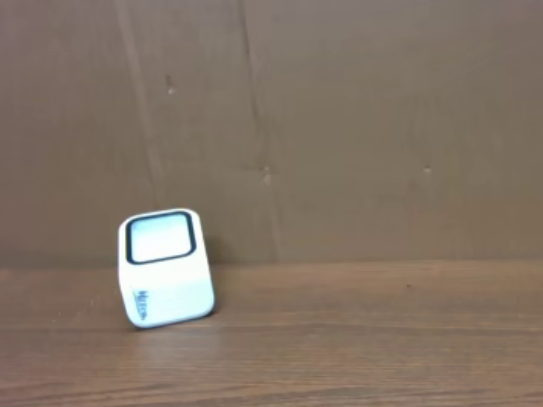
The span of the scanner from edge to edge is 9 centimeters.
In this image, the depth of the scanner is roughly 51 centimeters.
